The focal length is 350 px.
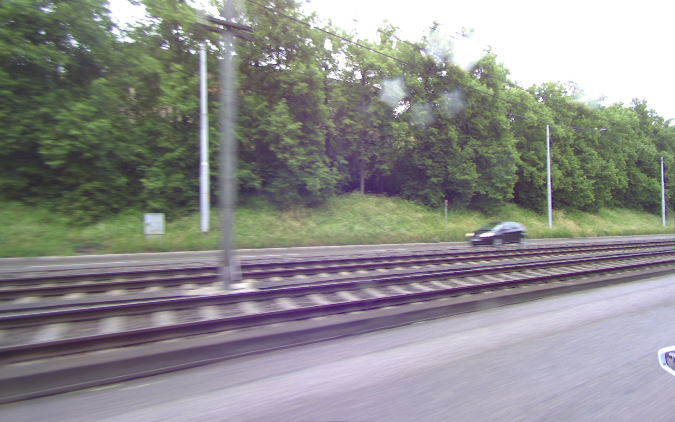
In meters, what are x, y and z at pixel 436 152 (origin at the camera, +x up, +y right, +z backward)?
(5.10, 8.42, -30.33)

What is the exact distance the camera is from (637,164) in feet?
183

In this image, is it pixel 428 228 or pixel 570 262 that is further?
pixel 428 228

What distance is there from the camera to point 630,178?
5212 centimetres

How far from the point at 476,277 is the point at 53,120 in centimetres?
1953

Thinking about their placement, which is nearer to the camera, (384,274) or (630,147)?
(384,274)

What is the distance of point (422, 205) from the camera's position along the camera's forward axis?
1200 inches

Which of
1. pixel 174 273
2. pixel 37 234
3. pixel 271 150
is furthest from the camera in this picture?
pixel 271 150

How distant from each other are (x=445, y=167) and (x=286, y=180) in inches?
666

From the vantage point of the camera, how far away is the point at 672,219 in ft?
178

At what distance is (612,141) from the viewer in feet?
162

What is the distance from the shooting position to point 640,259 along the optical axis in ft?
44.7

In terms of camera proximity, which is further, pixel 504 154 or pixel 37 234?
pixel 504 154

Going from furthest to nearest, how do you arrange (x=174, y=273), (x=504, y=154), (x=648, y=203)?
(x=648, y=203)
(x=504, y=154)
(x=174, y=273)

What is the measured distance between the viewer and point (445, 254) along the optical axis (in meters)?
13.8

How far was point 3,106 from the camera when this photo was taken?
51.5 feet

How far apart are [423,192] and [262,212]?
15174 millimetres

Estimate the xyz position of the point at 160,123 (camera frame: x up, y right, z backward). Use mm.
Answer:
(4821, -9998, -19309)

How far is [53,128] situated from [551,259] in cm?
2218

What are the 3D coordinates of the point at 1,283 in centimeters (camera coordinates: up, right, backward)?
(-138, -699, -715)

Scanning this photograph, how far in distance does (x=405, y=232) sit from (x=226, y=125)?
1882 centimetres

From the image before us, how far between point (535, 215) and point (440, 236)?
17.7 meters

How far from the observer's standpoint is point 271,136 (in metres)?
21.9
